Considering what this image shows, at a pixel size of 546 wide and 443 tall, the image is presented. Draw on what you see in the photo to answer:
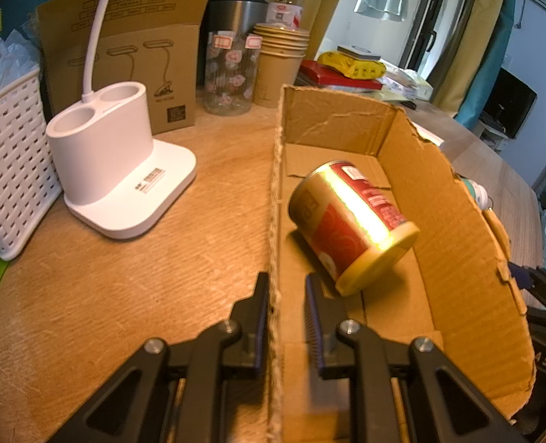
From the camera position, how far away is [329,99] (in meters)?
0.206

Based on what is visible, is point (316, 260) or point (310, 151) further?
point (310, 151)

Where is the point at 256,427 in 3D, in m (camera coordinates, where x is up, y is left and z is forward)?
(-0.102, 0.010, 0.088)

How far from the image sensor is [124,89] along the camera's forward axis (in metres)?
0.153

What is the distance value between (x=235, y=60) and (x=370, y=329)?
0.271 metres

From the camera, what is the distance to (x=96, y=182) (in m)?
0.138

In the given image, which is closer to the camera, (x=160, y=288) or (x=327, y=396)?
(x=327, y=396)

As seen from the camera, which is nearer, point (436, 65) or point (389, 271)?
point (389, 271)

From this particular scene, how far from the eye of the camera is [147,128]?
17.1cm

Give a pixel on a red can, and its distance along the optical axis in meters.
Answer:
[350,226], 0.113 meters

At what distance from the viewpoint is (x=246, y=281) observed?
0.141 meters

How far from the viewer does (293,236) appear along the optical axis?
165 millimetres

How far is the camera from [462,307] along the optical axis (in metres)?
0.108

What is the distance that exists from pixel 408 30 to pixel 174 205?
4.479 feet

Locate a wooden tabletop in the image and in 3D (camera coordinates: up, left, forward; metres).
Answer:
(129, 281), at (-0.037, 0.088, 0.127)

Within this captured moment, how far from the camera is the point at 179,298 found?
12.7 cm

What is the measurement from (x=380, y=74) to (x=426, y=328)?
483 millimetres

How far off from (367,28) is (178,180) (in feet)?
7.933

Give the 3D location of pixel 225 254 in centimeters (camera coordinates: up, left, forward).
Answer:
(-2.1, 3.0, 15.2)

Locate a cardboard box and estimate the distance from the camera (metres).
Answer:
[457, 250], 0.123 metres
